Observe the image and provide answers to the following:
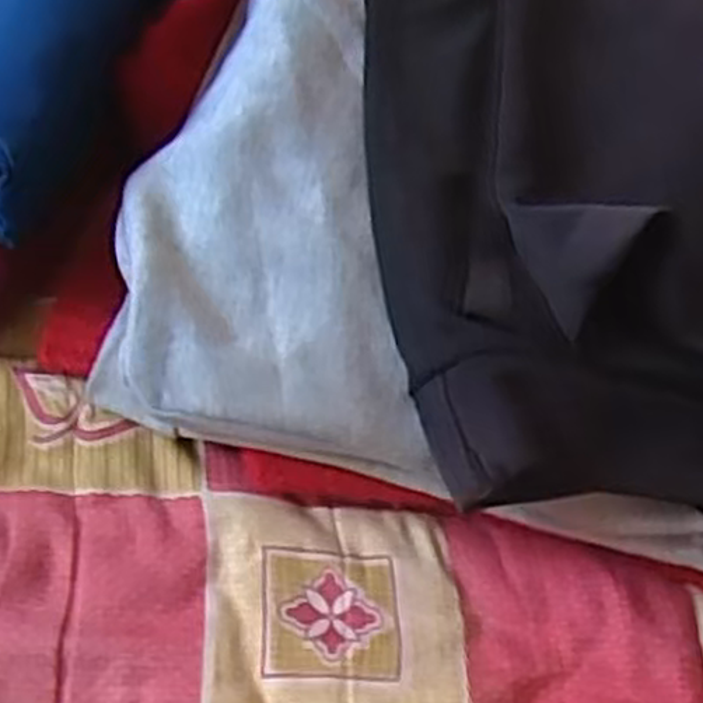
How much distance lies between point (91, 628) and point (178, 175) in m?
0.195

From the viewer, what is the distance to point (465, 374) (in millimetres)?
410

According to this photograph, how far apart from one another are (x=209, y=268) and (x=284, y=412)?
0.072m

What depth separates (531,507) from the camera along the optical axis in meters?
0.434

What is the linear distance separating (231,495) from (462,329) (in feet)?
0.409

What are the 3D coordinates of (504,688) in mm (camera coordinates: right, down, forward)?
(60, 133, 426)

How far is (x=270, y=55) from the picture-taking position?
19.11 inches

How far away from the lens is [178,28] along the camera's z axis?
517 mm

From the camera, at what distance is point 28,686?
0.402 m

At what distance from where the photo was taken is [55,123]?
17.82 inches

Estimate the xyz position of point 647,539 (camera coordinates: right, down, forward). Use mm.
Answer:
(118, 77, 444)

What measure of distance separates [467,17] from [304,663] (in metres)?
0.308

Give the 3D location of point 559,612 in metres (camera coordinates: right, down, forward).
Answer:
(0.085, 0.109, 0.452)

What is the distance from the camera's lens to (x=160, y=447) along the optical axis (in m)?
0.466

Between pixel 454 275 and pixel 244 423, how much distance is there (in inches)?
3.98

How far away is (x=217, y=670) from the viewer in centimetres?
41.5

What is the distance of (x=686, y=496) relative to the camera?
41.6cm

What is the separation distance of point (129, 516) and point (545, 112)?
0.257 m
